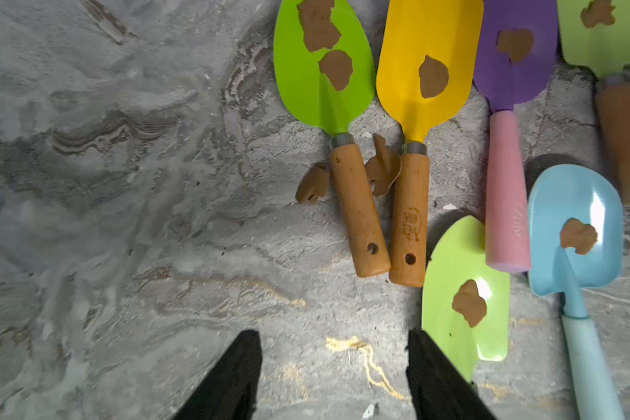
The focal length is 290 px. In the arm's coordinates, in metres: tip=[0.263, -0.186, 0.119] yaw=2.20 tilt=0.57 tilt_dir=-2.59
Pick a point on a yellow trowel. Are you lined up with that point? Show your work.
Yellow trowel: pixel (426, 31)
Going straight down, the gripper lands at: (329, 278)
Offset right in the picture: about 0.069 m
Offset up in the picture: about 0.164 m
Picture right, in the arm's axes = (cos(yaw), sin(yaw)) = (cos(2.20), sin(2.20)) = (-0.589, 0.808)
Picture up, in the arm's axes = (-sin(yaw), cos(yaw)) = (-0.808, -0.589)
Move = offset right * picture right + offset up * picture up = 0.069 * (-0.589, 0.808) + 0.164 * (-0.808, -0.589) = (-0.173, -0.041) m
Goal = tip + move = (0.263, -0.186) + (-0.173, -0.041) = (0.090, -0.227) m
Distance to move = sqrt((-0.173)^2 + (-0.041)^2) = 0.178 m
Lined up (within 0.02 m)? 0.178 >= 0.02, so no
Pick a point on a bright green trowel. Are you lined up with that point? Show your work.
Bright green trowel: pixel (323, 76)
Going straight down, the gripper lands at: (329, 278)
Offset right in the picture: about -0.005 m
Offset up in the picture: about 0.136 m
Picture right, in the arm's axes = (cos(yaw), sin(yaw)) = (cos(2.20), sin(2.20)) = (-0.589, 0.808)
Picture up, in the arm's axes = (-sin(yaw), cos(yaw)) = (-0.808, -0.589)
Move = offset right * picture right + offset up * picture up = -0.005 * (-0.589, 0.808) + 0.136 * (-0.808, -0.589) = (-0.107, -0.084) m
Goal = tip + move = (0.263, -0.186) + (-0.107, -0.084) = (0.156, -0.270) m
Distance to move = sqrt((-0.107)^2 + (-0.084)^2) = 0.136 m
Lined up (within 0.02 m)? 0.136 >= 0.02, so no
